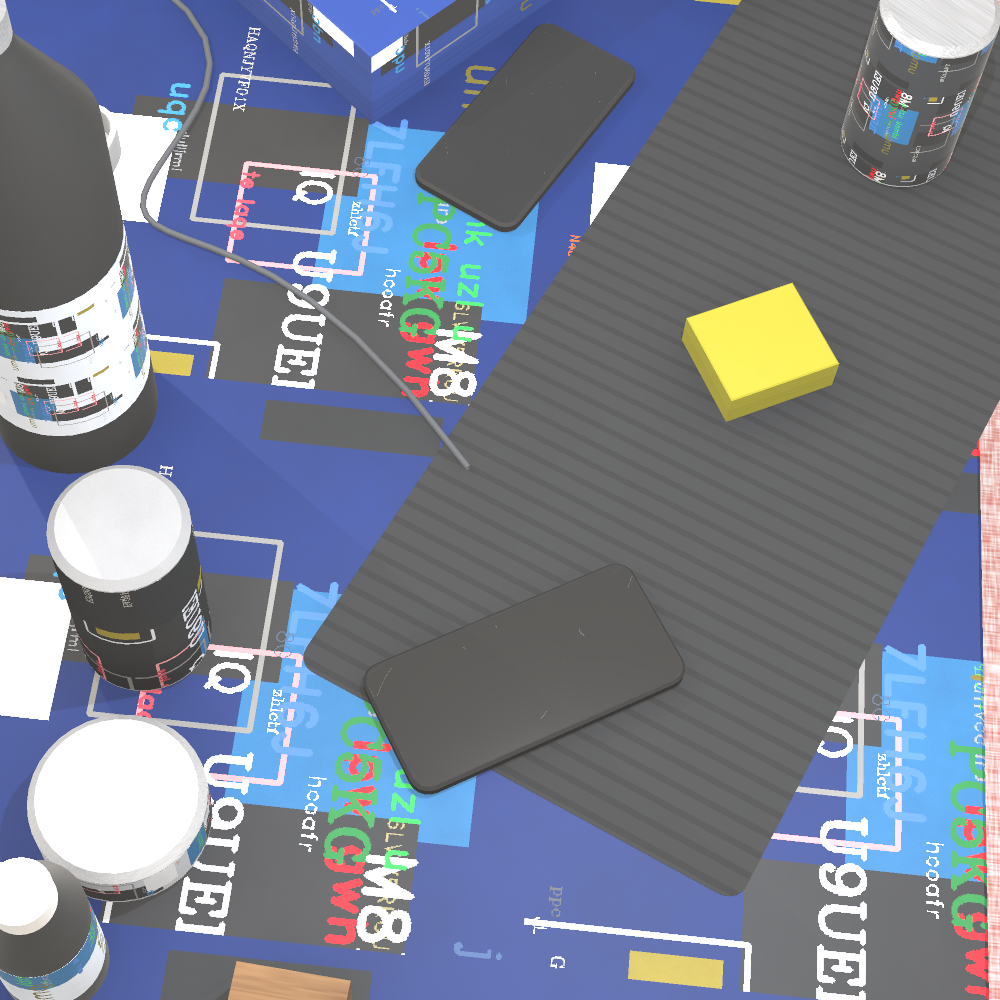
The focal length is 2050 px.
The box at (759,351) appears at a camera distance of 111.6 cm.
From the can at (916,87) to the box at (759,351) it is 16.9 cm.
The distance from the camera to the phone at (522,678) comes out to 103.5 cm.
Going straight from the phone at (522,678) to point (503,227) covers 28.1 cm.
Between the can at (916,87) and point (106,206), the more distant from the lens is the can at (916,87).
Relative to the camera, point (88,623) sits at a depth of 96.9 cm.
